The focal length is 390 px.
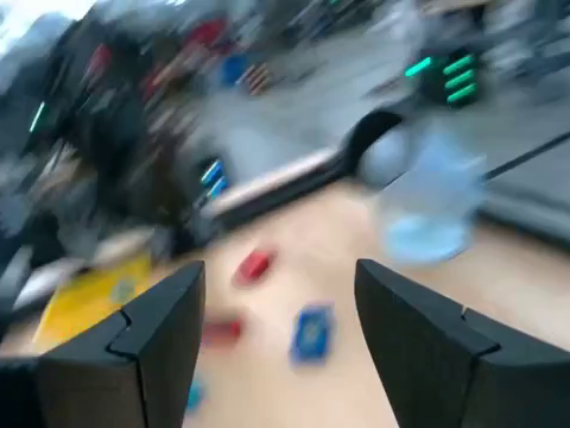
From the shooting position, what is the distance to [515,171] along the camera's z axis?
2333 millimetres

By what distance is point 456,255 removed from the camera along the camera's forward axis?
0.495 metres

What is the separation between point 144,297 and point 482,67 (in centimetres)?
415.2

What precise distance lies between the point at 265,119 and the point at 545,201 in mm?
3364

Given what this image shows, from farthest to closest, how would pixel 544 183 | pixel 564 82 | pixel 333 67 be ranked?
pixel 333 67, pixel 564 82, pixel 544 183

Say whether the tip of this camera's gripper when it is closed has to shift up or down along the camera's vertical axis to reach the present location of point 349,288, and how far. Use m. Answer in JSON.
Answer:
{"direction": "down", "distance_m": 0.075}

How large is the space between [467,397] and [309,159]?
85.7 cm

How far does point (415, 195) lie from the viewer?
1.429ft

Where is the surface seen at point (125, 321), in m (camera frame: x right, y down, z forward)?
(-0.029, 0.019, 0.067)

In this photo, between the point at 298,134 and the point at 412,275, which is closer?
the point at 412,275

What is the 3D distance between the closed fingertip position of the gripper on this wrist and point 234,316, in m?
0.413

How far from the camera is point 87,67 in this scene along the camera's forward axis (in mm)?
447

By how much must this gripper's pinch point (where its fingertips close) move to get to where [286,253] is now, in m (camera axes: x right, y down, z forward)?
(0.001, 0.043, 0.490)

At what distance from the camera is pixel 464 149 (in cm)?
277.9

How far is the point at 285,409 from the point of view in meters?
0.364

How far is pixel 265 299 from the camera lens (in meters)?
0.517

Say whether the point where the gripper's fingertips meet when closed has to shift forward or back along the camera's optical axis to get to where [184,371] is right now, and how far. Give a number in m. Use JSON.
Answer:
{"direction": "back", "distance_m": 0.027}

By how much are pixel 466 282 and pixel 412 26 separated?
406.8 centimetres

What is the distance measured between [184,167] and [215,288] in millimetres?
188

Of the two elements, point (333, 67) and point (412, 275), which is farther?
point (333, 67)

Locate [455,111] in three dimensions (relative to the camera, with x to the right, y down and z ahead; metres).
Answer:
(1.483, -0.901, 3.511)

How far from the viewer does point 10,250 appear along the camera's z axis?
0.602 m

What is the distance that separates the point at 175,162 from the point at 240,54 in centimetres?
581.5

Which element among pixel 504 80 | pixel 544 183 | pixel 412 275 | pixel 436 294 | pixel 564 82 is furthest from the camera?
pixel 504 80

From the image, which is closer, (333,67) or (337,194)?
(337,194)

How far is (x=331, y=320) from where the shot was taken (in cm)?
45.2

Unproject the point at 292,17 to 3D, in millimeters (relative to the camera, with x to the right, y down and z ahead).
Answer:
(106, -2945, 5767)
